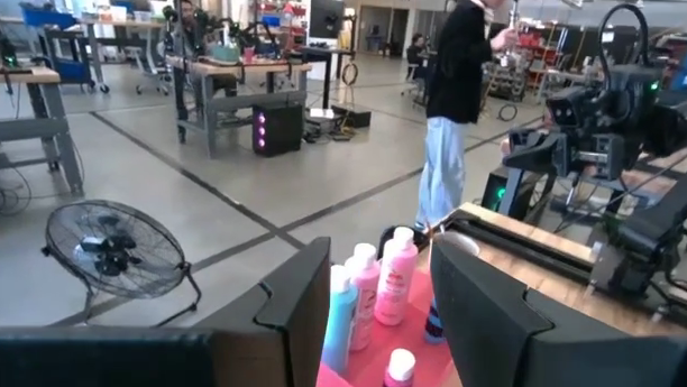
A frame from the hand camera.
Q1. How much greater is the camera distance to pixel [332, 21] than to pixel [502, 361]?
A1. around 3.70 metres

Q2. Give me the range from the camera to pixel [120, 157].
A2. around 3.35 metres

Q3. Checking: how far is pixel [67, 217] from my camera right now?
A3. around 1.37 metres

Q4. Which is the far one, pixel [546, 258] or pixel [210, 232]?
A4. pixel [210, 232]

